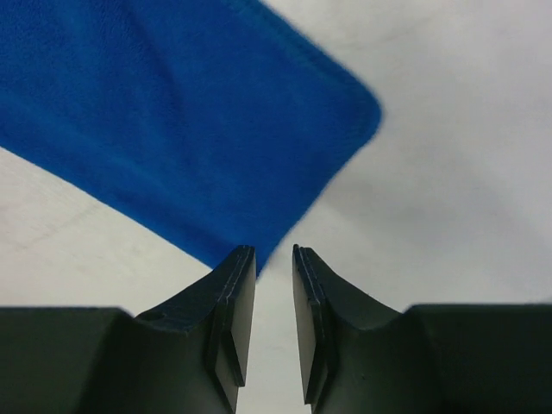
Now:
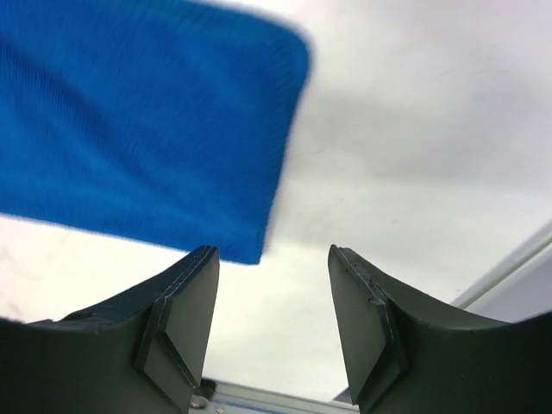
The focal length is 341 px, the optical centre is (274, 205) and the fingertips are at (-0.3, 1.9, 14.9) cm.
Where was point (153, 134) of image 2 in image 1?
[220, 135]
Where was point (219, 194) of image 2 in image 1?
[249, 206]
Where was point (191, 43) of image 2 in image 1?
[297, 75]
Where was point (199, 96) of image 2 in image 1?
[279, 118]
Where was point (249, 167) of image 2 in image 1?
[288, 192]
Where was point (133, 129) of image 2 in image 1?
[203, 124]
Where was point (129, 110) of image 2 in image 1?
[209, 107]
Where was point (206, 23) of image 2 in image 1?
[316, 65]
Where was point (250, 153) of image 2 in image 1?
[295, 181]
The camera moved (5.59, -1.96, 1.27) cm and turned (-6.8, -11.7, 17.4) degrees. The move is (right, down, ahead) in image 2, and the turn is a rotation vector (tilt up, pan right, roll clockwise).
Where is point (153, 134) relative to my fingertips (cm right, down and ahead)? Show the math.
Match in image 1: (220, 135)
Lens distortion: small
Corrected for the turn = (220, 135) rotated by (6.8, 11.7, -17.4) degrees = (264, 103)
Disparity in x = 264 − 153 = 111 px
Pixels from centre = 264 − 274 = -10 px
Depth = (focal length × move right − pixels from centre × move ahead) ÷ disparity = (341 × 5.59 − (-10) × 1.27) ÷ 111 = (1906.19 − (-12.7)) ÷ 111 = 1918.89 ÷ 111 = 17.3 cm
Right of the camera = (x − centre x) × depth ÷ focal length = (153 − 274) × 17.3 ÷ 341 = -6.1 cm
Down from the camera = (y − centre y) × depth ÷ focal length = (134 − 205) × 17.3 ÷ 341 = -3.6 cm
Offset = (right, down, depth) − fingertips = (-6.1, -3.6, 17.3) − (-0.3, 1.9, 14.9) = (-5.8, -5.5, 2.4) cm
Would closing now pinch that exact spot? no
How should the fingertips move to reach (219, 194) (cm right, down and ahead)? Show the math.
Match in image 1: (249, 206)
Lens distortion: small
Corrected for the turn = (249, 206) rotated by (6.8, 11.7, -17.4) degrees = (313, 163)
Disparity in x = 313 − 219 = 94 px
Pixels from centre = 313 − 274 = 39 px
Depth = (focal length × move right − pixels from centre × move ahead) ÷ disparity = (341 × 5.59 − 39 × 1.27) ÷ 94 = (1906.19 − 49.53) ÷ 94 = 1856.66 ÷ 94 = 19.8 cm
Right of the camera = (x − centre x) × depth ÷ focal length = (219 − 274) × 19.8 ÷ 341 = -3.2 cm
Down from the camera = (y − centre y) × depth ÷ focal length = (194 − 205) × 19.8 ÷ 341 = -0.6 cm
Offset = (right, down, depth) − fingertips = (-3.2, -0.6, 19.8) − (-0.3, 1.9, 14.9) = (-2.9, -2.5, 4.9) cm
Would closing now pinch that exact spot? no
